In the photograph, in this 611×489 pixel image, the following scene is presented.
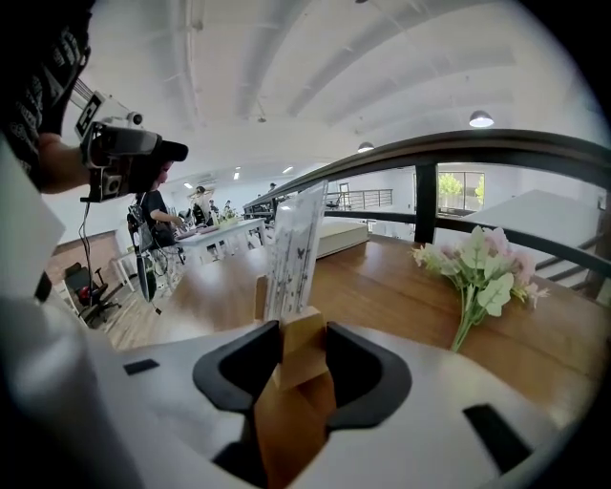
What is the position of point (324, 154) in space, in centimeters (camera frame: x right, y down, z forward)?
(61.4, -301.8, 407.8)

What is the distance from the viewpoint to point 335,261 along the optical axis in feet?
1.01

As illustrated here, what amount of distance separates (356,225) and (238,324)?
1.176ft

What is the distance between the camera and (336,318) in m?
0.16

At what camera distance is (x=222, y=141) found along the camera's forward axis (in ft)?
9.51

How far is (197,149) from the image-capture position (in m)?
2.70

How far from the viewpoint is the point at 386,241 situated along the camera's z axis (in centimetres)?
37.1

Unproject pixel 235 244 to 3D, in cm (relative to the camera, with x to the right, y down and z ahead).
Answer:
(-156.2, -9.0, 305.2)

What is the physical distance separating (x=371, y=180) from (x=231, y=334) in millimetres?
6829

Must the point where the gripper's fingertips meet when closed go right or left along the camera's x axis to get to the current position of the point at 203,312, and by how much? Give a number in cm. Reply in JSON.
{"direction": "left", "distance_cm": 15.7}

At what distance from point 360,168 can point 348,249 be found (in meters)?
0.34

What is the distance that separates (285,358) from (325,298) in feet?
0.40

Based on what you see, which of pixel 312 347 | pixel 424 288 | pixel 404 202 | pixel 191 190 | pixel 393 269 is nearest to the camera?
pixel 312 347

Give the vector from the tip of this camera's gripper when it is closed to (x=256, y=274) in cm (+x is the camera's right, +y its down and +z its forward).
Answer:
(-10.2, 0.4, 20.4)

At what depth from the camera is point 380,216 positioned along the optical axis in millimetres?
488

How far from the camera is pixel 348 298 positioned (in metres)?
0.19

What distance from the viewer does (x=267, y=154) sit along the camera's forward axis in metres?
3.48

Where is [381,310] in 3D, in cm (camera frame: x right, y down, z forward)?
(9.3, 7.5, 15.5)

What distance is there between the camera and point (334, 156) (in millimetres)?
4222

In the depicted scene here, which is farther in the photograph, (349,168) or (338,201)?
(338,201)

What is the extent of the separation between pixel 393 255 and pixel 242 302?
0.31 meters

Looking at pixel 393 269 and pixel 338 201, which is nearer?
pixel 393 269

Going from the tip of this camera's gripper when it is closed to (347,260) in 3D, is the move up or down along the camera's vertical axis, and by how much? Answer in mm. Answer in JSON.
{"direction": "up", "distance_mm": 29}

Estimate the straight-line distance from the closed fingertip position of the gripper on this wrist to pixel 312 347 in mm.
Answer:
26

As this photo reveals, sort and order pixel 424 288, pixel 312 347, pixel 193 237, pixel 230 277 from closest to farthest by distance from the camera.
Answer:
1. pixel 312 347
2. pixel 424 288
3. pixel 230 277
4. pixel 193 237

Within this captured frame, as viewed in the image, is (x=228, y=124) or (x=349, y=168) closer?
(x=349, y=168)

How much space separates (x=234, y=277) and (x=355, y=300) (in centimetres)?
26.6
